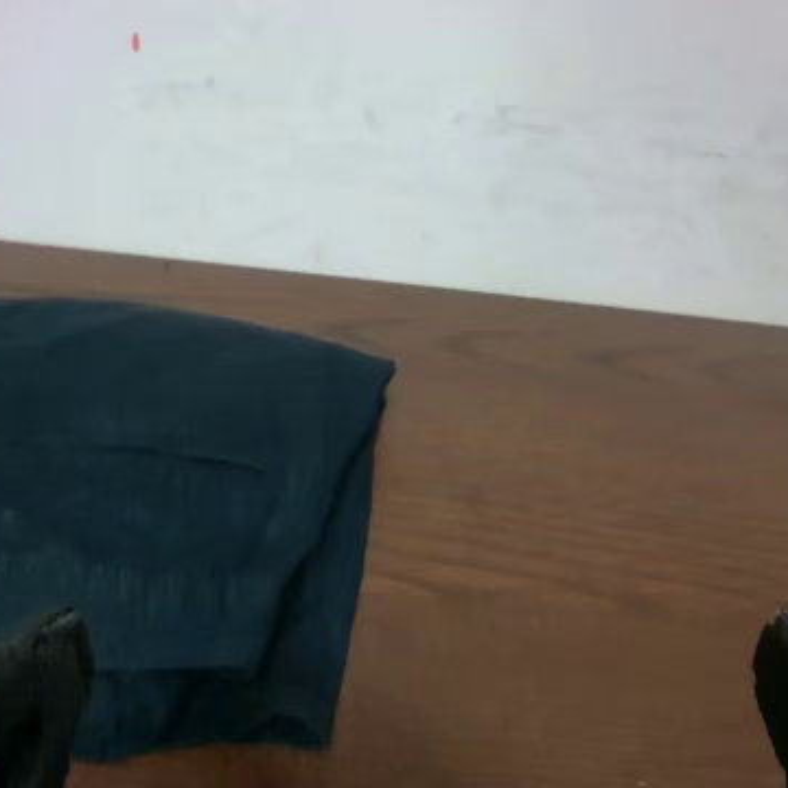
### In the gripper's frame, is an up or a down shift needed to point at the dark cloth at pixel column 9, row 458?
Down

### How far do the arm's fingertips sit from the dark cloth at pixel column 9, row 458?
Around 264 mm

